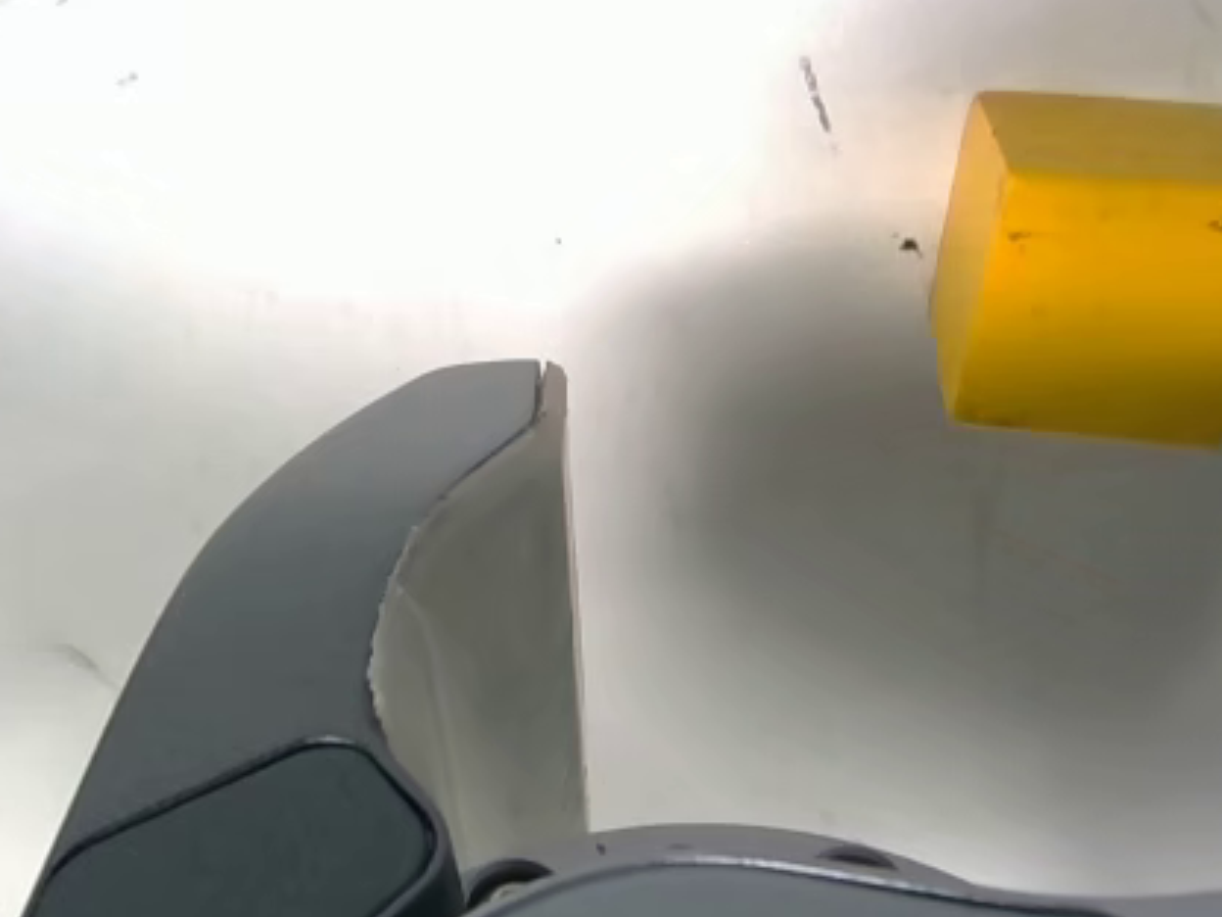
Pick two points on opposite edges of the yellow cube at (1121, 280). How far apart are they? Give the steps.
Real span ≈ 5.3 cm
Edge pixels: (1107, 436), (1139, 100)
Span in the image = √((1139 - 1107)² + (436 - 100)²) = 338 px
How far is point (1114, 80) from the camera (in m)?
0.181
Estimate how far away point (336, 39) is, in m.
0.199
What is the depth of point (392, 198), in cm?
21.4
